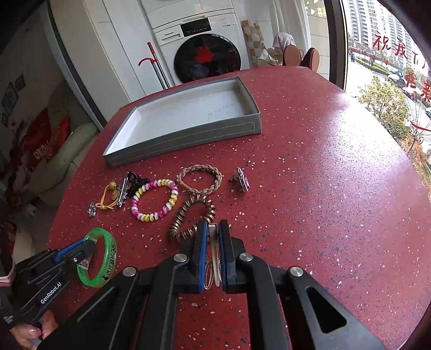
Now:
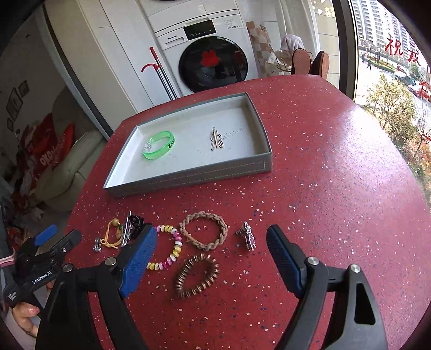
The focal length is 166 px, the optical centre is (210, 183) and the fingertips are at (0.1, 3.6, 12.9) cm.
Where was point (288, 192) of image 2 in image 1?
[277, 148]
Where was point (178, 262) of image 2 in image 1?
[174, 211]
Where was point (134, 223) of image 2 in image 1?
[131, 180]
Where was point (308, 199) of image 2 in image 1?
[295, 153]
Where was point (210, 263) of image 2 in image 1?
[206, 205]
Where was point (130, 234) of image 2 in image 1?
[127, 192]
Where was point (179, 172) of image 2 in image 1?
[177, 132]
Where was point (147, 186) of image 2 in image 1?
[145, 149]
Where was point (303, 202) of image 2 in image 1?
[291, 155]
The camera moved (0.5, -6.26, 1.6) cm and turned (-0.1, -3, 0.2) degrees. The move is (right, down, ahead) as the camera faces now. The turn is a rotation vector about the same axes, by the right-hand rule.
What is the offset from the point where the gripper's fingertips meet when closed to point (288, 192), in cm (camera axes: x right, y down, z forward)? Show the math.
Same point in image 1: (277, 148)
Lens distortion: too large to triangulate
Estimated depth ≈ 19.6 cm
Right of the camera ≈ 9.9 cm
Down from the camera ≈ 1.1 cm
Offset = (right, down, depth) - fingertips = (9.9, 1.1, 19.6) - (0.1, 3.6, 12.9) = (9.8, -2.5, 6.7) cm
Between the fingers? no
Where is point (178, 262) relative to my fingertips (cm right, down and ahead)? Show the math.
Same point in image 1: (174, 211)
Lens distortion: too large to triangulate
Estimated depth ≈ 18.4 cm
Right of the camera ≈ -4.0 cm
Down from the camera ≈ 9.6 cm
Offset = (right, down, depth) - fingertips = (-4.0, 9.6, 18.4) - (0.1, 3.6, 12.9) = (-4.1, 6.0, 5.5) cm
Between the fingers? no
